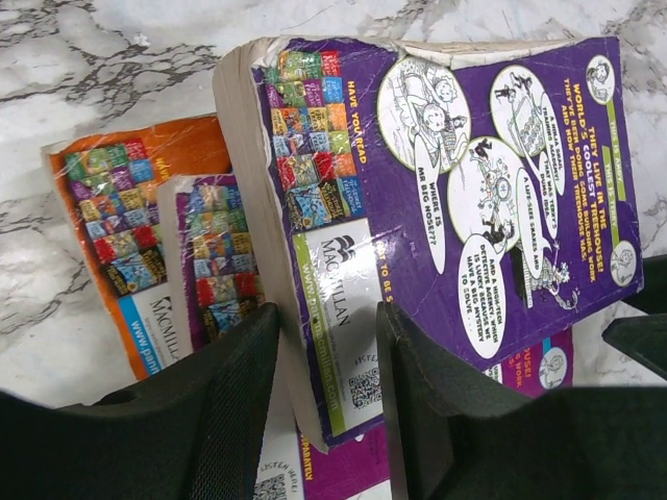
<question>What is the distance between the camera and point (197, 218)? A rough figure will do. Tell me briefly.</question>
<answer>About 0.15 m from the camera.</answer>
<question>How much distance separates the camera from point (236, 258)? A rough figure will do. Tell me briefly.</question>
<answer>Roughly 0.15 m from the viewpoint.</answer>
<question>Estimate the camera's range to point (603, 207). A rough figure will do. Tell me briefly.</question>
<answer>Roughly 0.22 m.</answer>
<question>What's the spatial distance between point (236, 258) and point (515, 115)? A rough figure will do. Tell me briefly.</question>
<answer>Straight line: 0.13 m.</answer>
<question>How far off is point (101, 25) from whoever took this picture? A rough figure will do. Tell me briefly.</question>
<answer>0.19 m or so.</answer>
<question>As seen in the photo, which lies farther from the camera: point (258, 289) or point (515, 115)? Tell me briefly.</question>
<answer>The more distant is point (515, 115).</answer>
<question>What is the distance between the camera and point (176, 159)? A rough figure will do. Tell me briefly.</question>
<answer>It's roughly 0.17 m from the lens.</answer>
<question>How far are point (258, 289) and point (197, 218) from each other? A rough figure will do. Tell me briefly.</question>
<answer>0.03 m or so.</answer>
